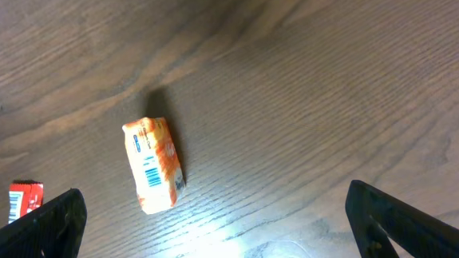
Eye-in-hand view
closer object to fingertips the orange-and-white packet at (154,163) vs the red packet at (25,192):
The orange-and-white packet
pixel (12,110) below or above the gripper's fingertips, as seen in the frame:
Above
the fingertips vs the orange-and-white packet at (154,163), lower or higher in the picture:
Lower
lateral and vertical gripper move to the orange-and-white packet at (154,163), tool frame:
Left: 4.5 cm, down: 5.0 cm
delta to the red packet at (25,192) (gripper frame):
Left: 19.5 cm, down: 11.6 cm, forward: 13.7 cm
